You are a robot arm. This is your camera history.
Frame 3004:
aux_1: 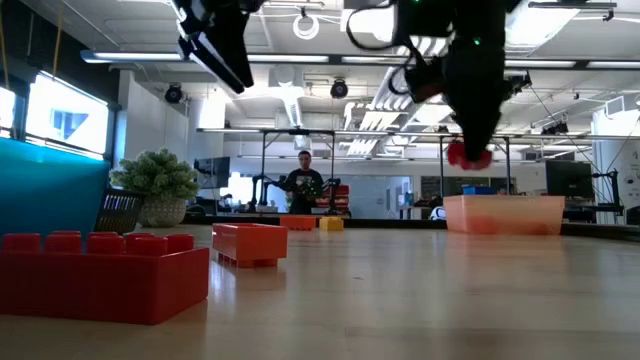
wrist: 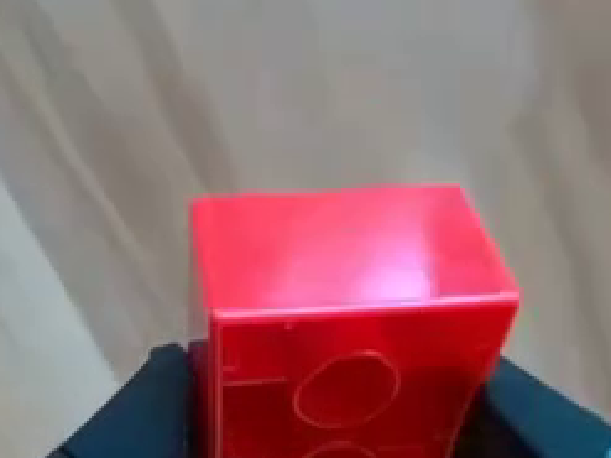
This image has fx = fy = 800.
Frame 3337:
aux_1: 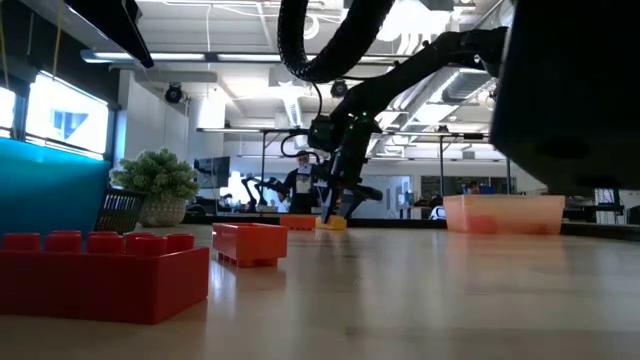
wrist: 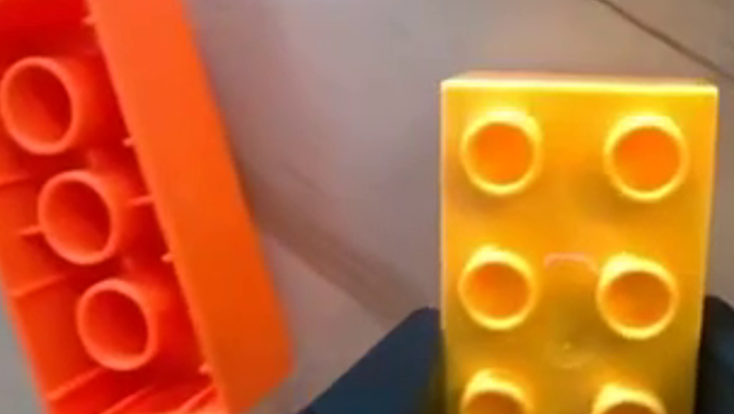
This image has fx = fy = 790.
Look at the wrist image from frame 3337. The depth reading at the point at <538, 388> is 9 centimeters.
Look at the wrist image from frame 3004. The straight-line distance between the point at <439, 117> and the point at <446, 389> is 12 centimeters.
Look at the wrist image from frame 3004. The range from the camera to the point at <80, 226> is 20 centimeters.
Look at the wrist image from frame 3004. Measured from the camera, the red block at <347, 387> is 9 centimeters away.
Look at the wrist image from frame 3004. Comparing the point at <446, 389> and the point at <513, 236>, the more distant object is the point at <513, 236>.
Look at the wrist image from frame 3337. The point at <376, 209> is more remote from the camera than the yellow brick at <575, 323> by 3 centimeters.
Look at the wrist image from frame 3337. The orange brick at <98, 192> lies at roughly 11 centimeters from the camera.
